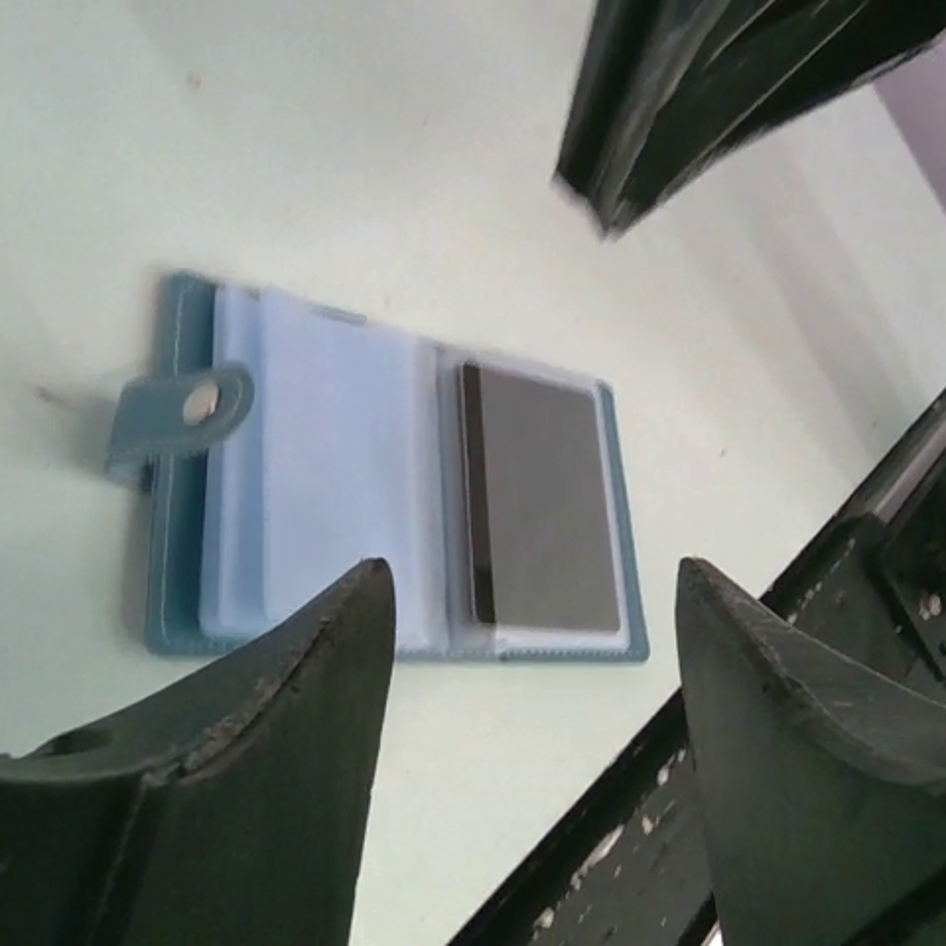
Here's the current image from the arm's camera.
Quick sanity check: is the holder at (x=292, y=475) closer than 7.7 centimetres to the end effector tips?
No
